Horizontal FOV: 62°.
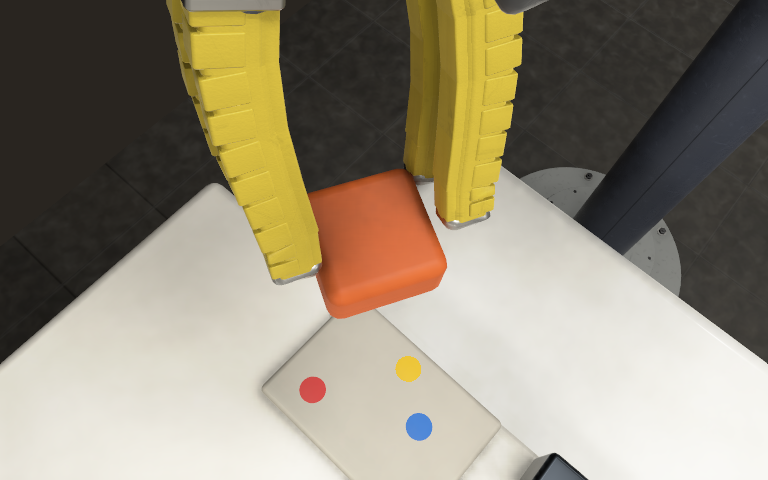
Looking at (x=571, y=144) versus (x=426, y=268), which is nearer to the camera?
(x=426, y=268)

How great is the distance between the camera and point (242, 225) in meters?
0.706

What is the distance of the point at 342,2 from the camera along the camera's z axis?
2.056m

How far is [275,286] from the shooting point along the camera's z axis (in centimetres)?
68.0

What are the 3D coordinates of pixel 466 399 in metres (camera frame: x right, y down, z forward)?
(0.082, 0.158, 0.632)

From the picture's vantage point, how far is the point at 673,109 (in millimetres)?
1080

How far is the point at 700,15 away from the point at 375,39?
1.096 m

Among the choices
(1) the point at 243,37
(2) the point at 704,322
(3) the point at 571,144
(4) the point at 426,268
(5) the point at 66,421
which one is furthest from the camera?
(3) the point at 571,144

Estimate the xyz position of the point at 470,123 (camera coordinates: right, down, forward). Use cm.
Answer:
(2.9, -3.9, 21.5)

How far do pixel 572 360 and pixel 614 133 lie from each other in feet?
4.392

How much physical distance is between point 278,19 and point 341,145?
5.534 feet

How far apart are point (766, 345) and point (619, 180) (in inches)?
29.99

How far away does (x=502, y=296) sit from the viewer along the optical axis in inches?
30.56

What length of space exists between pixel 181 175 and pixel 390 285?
1637 mm

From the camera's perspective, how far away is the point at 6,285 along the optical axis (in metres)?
1.613

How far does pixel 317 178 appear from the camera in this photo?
179.1cm

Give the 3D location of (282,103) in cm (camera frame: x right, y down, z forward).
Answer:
(-2.9, -4.0, 18.5)

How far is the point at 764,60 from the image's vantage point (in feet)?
2.917

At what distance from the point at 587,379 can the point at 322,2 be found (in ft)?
5.448

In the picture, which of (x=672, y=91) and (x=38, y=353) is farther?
(x=672, y=91)

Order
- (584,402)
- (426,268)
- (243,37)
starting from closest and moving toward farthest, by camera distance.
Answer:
1. (243,37)
2. (426,268)
3. (584,402)

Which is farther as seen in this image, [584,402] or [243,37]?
[584,402]

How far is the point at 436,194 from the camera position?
0.802 feet
